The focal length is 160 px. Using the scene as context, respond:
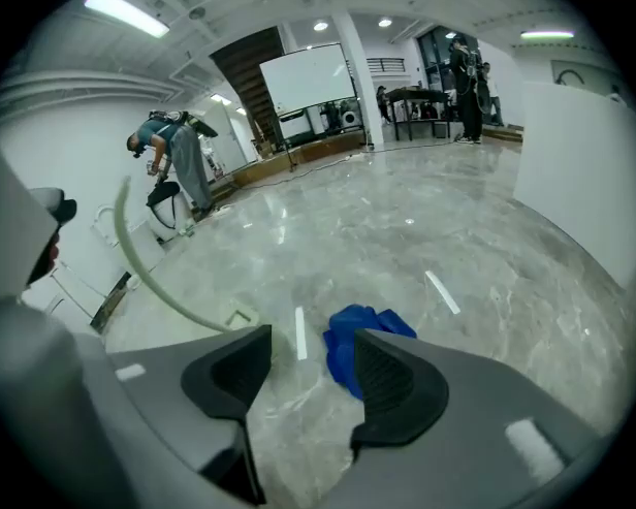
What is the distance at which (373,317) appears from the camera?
0.957ft

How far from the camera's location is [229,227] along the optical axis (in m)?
1.05

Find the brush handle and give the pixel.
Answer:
(150, 282)

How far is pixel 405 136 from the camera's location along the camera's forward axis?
237.2 cm

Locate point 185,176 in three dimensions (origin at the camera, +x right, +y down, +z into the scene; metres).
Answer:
(-1.433, -0.845, 1.258)

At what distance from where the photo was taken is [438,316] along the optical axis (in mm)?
278

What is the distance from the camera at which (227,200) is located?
1994 millimetres

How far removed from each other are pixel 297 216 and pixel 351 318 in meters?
0.66

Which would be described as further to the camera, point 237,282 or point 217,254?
point 217,254

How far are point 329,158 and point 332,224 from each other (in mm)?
2019

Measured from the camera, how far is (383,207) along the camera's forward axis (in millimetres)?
670

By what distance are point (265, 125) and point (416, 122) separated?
4.15m

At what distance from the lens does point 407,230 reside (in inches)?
19.97

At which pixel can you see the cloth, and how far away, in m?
(343, 332), 0.282 m

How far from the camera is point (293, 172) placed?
6.462 ft

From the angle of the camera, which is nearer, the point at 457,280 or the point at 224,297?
the point at 457,280

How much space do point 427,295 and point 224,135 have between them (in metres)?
5.25

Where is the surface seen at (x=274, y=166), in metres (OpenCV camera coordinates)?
(-0.776, -1.562, 2.488)

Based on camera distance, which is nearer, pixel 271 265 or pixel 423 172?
pixel 271 265
